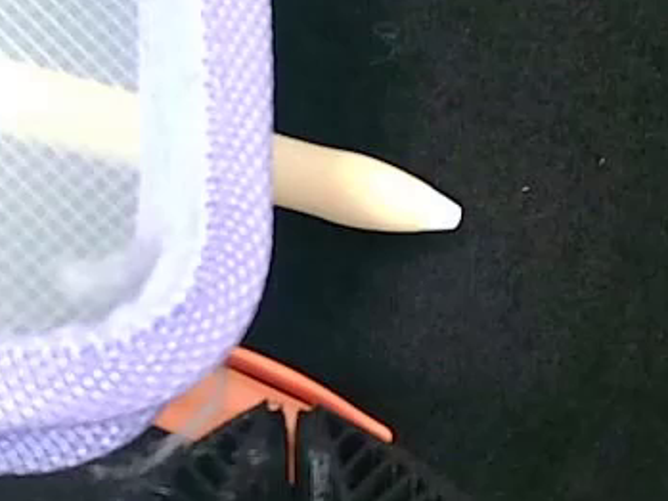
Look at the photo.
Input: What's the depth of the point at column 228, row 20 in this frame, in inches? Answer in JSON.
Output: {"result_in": 4.6}
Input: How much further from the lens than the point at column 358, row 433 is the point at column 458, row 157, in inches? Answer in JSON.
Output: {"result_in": 0.9}
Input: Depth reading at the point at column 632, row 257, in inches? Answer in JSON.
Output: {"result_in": 5.8}
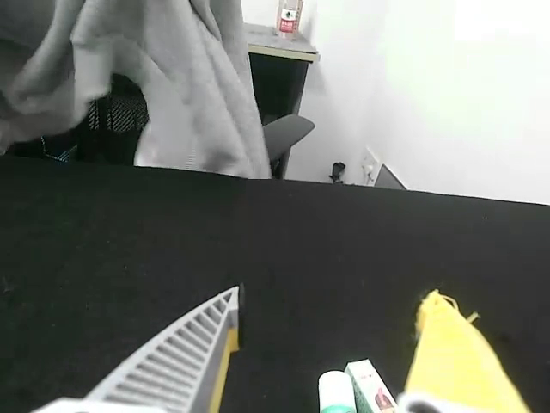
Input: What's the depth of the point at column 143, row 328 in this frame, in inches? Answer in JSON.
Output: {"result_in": 10.1}
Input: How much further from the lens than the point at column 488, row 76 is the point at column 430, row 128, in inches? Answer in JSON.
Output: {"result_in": 7.4}
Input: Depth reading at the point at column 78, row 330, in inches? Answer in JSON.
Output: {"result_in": 9.8}
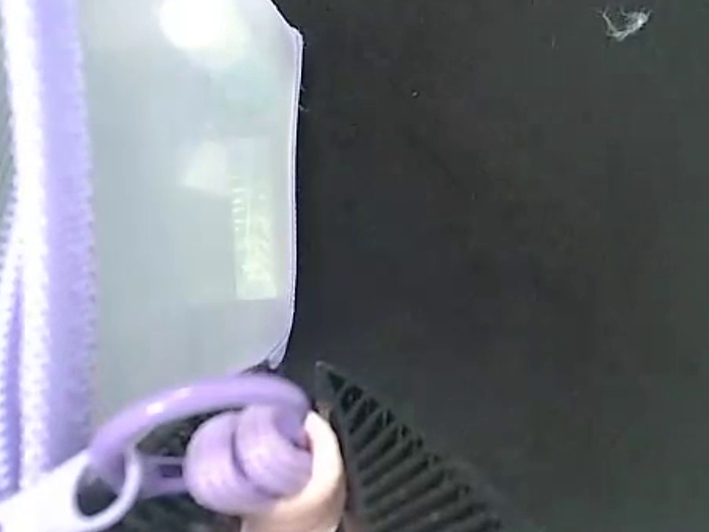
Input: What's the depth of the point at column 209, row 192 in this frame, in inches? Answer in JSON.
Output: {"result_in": 10.7}
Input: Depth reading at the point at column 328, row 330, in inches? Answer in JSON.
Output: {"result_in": 11.5}
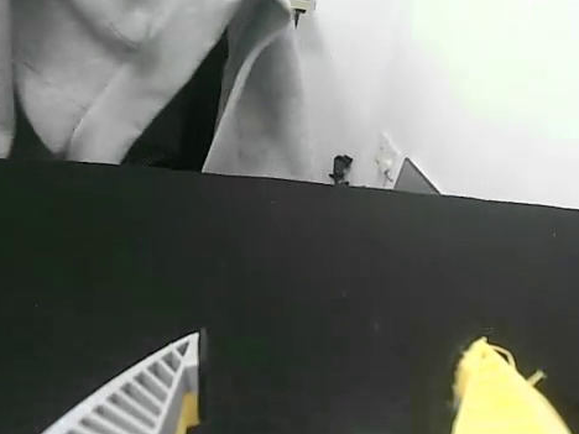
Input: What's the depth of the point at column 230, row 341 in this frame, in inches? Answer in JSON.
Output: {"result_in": 11.8}
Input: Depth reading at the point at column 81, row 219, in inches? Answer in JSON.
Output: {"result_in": 14.1}
